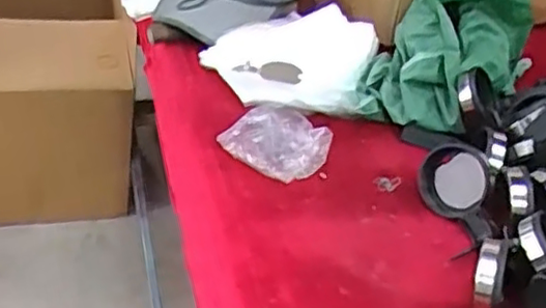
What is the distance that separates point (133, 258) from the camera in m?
1.717

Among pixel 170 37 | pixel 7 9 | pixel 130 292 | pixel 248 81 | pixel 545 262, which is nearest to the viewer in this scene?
pixel 545 262

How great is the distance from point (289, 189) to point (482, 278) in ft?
0.701

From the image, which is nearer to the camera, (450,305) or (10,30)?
(450,305)

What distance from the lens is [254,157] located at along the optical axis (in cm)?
73.6

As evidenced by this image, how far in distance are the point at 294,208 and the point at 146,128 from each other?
1.427 metres

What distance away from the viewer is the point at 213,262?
662 mm

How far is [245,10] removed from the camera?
1057 millimetres

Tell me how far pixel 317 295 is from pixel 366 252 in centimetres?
8.3

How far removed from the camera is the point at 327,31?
92.9 centimetres

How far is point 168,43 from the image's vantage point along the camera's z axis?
3.207ft

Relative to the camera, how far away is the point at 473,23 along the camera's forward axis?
906 millimetres

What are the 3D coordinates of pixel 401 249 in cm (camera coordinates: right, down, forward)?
(11.9, 8.9, 65.9)

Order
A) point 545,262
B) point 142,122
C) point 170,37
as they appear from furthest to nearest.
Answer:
point 142,122 > point 170,37 > point 545,262

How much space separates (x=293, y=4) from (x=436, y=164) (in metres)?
0.475

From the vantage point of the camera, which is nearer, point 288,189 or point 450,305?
point 450,305

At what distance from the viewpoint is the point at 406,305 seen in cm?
59.5

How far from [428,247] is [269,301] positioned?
17.6 centimetres

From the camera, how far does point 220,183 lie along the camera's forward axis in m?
0.700

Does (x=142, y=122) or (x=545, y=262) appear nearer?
(x=545, y=262)

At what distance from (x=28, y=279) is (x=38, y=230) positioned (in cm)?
17.1

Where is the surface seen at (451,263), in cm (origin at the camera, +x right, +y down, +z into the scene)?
(15.9, 9.8, 63.7)

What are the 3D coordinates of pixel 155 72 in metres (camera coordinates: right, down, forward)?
(-0.194, -0.136, 1.123)
